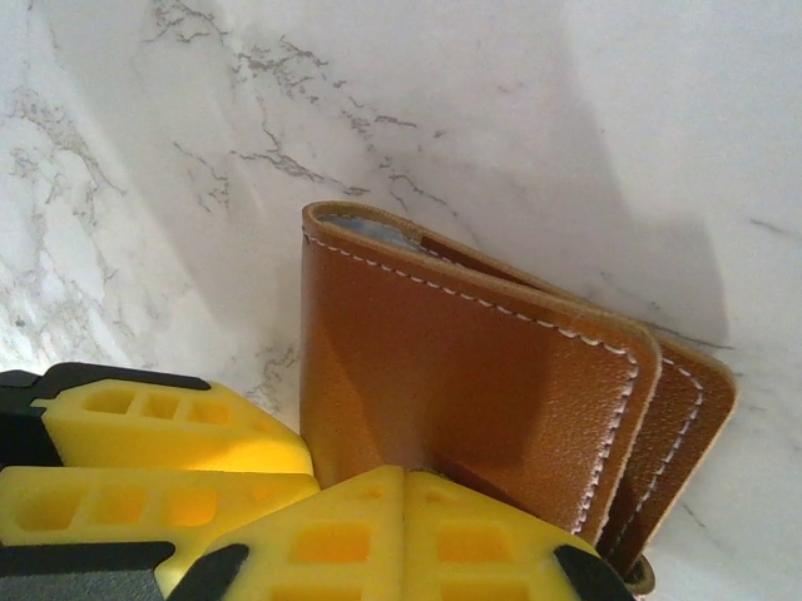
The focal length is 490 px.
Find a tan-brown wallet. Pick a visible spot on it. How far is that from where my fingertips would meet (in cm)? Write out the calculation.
Where the fingertips would meet: at (403, 494), depth ~ 9.3 cm
Tan-brown wallet: at (453, 363), depth ~ 8.0 cm
Ahead = object depth - fingertip depth = 8.0 - 9.3 = -1.3 cm
Right of the fingertips ~ 0.8 cm
Down from the fingertips ~ -2.6 cm
Total distance = sqrt(ahead**2 + right**2 + down**2) = sqrt((-1.3)**2 + 0.8**2 + (-2.6)**2) = 3.0 cm
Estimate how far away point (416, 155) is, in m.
0.095
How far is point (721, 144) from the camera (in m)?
0.065
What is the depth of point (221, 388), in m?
0.138
